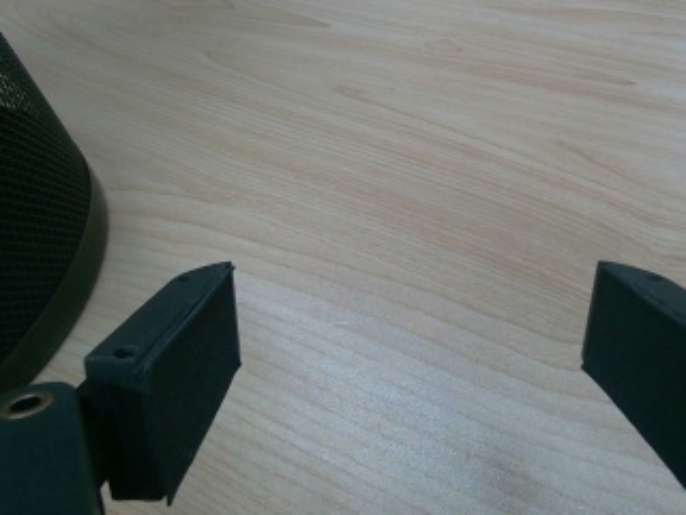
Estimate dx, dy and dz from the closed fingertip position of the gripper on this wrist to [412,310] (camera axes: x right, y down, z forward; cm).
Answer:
(1.1, 1.3, 6.3)

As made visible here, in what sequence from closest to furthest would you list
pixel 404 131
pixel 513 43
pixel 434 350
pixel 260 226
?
pixel 434 350 → pixel 260 226 → pixel 404 131 → pixel 513 43

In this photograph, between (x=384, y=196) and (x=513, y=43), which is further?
(x=513, y=43)

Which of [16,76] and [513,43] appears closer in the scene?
[16,76]

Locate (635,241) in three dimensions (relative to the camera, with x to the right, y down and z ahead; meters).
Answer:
(0.117, -0.006, 0.179)

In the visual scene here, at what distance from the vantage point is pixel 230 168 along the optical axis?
0.749 ft

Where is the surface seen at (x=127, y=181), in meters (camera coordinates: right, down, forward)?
(-0.104, -0.037, 0.232)

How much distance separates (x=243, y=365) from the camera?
0.17 meters

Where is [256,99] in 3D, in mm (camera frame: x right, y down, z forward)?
(-47, -85, 255)

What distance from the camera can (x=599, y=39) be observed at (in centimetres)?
25.3

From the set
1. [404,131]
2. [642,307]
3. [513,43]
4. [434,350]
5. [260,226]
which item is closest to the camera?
[642,307]

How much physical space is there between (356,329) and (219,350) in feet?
0.29

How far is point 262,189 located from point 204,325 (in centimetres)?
14.2

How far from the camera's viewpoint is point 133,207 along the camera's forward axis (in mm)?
222

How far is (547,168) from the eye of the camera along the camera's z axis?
20.5cm

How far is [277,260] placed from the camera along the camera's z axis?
195mm

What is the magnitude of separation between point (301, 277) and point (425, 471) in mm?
85

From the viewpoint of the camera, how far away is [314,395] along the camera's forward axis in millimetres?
162

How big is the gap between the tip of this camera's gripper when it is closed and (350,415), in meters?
0.07

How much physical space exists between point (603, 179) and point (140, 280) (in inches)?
8.00

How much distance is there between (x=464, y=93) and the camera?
0.24 m

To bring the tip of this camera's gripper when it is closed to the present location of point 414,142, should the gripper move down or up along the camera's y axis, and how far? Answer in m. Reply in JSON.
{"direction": "up", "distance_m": 0.062}

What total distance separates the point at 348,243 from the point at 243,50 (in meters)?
0.16

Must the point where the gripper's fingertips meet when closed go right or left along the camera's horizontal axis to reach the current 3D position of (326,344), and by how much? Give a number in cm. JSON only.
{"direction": "left", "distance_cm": 2.1}

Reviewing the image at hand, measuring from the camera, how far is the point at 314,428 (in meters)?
0.16

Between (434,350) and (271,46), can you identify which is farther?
(271,46)

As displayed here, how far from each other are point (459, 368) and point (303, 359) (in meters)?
0.06
